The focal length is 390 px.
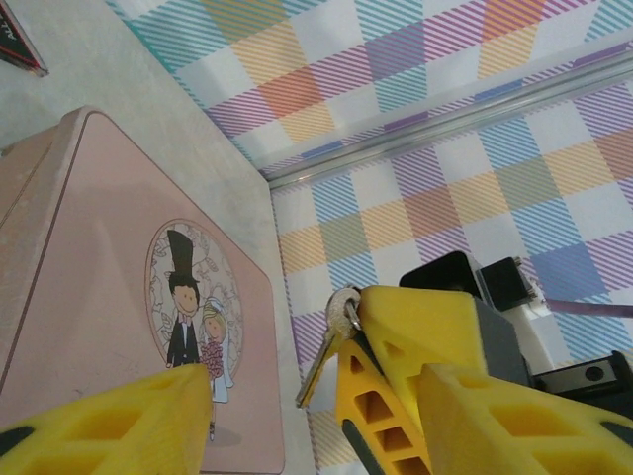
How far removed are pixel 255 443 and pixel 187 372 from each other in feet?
0.734

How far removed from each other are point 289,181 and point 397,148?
23.4 cm

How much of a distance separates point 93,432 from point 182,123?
19.25 inches

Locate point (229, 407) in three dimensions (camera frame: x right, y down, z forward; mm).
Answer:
(-54, 112, 257)

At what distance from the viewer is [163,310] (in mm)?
218

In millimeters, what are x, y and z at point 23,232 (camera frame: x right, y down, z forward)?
(-123, -3, 164)

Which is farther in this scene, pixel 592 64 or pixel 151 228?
pixel 592 64

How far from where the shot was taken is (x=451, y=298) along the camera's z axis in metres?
0.118

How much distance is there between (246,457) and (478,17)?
63.3 centimetres

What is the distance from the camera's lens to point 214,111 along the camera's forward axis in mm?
632

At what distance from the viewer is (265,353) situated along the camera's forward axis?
0.336 metres

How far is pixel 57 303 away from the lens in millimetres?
155

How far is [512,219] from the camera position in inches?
27.43

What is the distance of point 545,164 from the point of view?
708 mm

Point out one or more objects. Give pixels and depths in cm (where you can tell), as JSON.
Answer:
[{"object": "key", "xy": [317, 372]}, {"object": "pink box", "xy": [89, 297], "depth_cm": 17.1}]

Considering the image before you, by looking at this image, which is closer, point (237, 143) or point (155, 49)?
point (155, 49)

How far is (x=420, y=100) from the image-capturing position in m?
0.717

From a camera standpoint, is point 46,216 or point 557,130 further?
point 557,130
